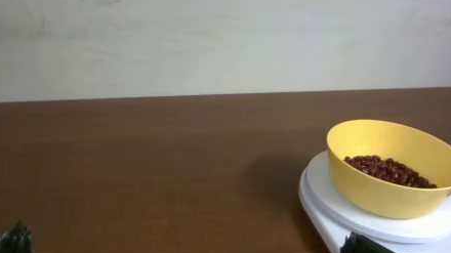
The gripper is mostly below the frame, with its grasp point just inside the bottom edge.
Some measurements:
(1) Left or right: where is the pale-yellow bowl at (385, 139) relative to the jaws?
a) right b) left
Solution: a
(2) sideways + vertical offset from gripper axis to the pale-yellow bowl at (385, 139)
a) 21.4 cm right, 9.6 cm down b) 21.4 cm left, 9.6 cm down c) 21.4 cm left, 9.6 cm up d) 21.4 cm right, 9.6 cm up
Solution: a
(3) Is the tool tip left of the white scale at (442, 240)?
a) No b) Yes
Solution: b
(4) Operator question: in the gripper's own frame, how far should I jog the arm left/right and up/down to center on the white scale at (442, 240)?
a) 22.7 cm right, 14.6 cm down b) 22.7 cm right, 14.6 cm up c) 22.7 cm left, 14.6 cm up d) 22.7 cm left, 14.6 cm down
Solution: a
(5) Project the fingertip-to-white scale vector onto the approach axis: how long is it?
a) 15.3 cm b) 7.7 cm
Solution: a
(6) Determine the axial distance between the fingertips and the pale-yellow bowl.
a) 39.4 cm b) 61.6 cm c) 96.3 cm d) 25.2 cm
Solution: d
